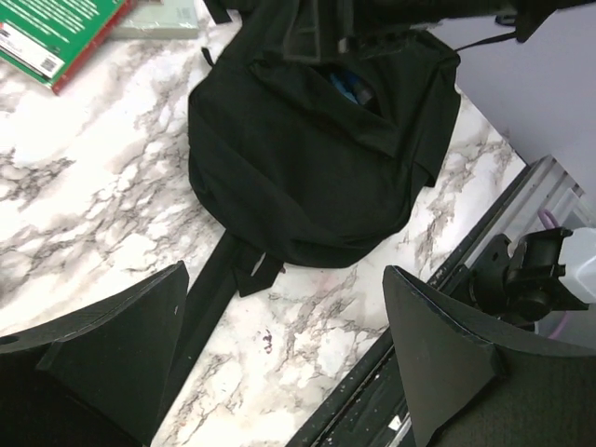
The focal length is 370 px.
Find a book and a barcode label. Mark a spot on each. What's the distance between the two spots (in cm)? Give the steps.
Book: at (172, 19), depth: about 45.8 cm
Barcode label: at (23, 48), depth: about 38.2 cm
Difference across the image: about 15.1 cm
Depth difference = 45.8 - 38.2 = 7.6 cm
Distance = sqrt(difference across the image^2 + depth difference^2) = sqrt(15.1^2 + 7.6^2) = 16.9 cm
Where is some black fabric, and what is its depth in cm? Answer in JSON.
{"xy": [309, 174], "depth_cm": 44.3}
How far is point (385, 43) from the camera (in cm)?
28.7
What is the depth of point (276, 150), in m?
0.424
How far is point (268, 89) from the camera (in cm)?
44.8
